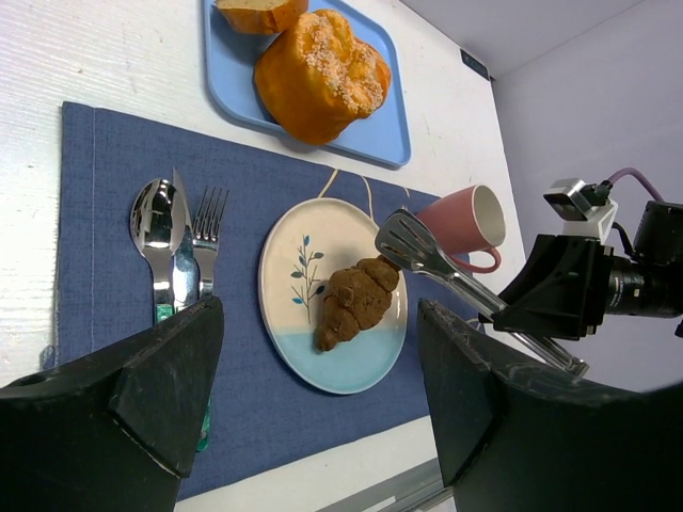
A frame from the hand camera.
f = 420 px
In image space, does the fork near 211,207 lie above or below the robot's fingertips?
The fork near 211,207 appears above the robot's fingertips in the image.
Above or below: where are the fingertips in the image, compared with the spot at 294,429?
The fingertips appear above the spot at 294,429 in the image.
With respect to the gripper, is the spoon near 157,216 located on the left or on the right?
It's left for the spoon near 157,216.
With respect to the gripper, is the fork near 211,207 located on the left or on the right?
It's left for the fork near 211,207.
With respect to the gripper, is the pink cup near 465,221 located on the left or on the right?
It's right for the pink cup near 465,221.
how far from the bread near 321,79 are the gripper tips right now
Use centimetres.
29.2 centimetres from the fingertips.
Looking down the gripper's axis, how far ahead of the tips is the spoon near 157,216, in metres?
0.145 metres more.
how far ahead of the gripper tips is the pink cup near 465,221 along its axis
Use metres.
0.272 metres or so.
